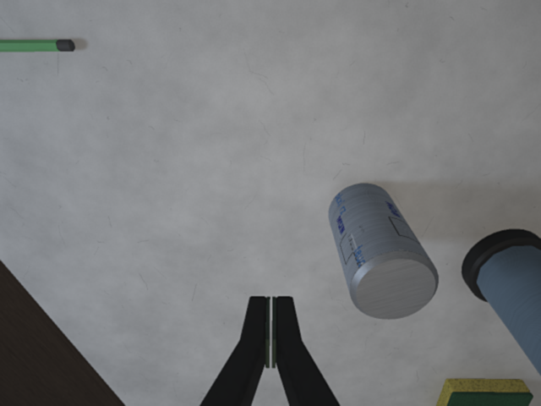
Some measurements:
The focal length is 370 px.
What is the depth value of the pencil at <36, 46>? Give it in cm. 29.8 centimeters from the camera.
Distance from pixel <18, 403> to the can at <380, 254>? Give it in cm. About 191.8 centimeters apart.
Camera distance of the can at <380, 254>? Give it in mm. Somewhere near 263 millimeters.
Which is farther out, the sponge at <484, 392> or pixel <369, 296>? The sponge at <484, 392> is further away.
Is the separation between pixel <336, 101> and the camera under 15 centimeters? No
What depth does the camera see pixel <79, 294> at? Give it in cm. Around 43.3 centimeters.
